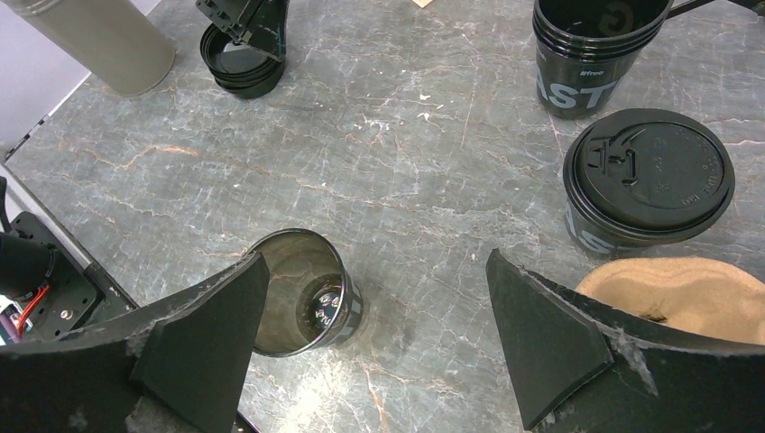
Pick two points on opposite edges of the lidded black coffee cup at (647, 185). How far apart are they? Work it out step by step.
Physical size ≈ 8.6 cm
Edges: (633, 108), (659, 244)
Size in the image = √((659 - 633)² + (244 - 108)²) = 138 px
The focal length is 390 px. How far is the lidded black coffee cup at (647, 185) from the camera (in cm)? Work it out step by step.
Distance from the camera = focal length · physical size / size in the image = 390 · 8.6 / 138 = 24.3 cm
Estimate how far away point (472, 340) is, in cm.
31.3
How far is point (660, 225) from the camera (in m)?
0.22
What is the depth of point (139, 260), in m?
0.43
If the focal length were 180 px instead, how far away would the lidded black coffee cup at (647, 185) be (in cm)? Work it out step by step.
Distance from the camera = focal length · physical size / size in the image = 180 · 8.6 / 138 = 11.2 cm
